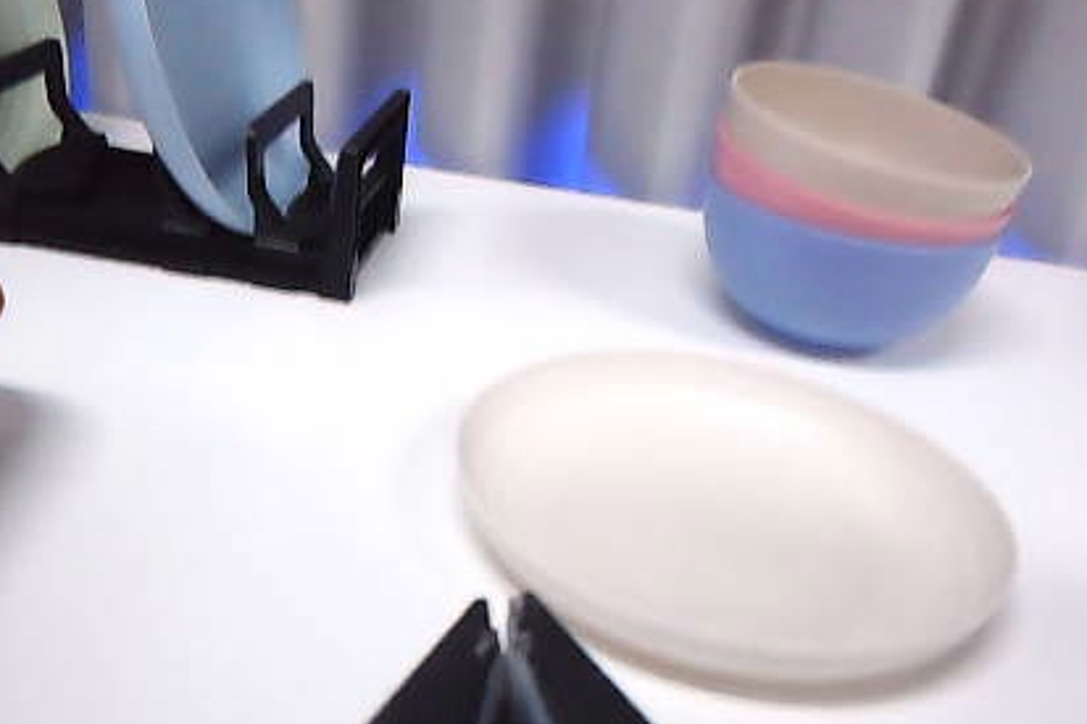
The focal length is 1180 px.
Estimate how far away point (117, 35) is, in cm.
49.9
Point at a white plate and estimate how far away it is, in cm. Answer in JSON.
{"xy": [722, 517], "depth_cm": 44.6}
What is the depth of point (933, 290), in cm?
55.8
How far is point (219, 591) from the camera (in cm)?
37.6
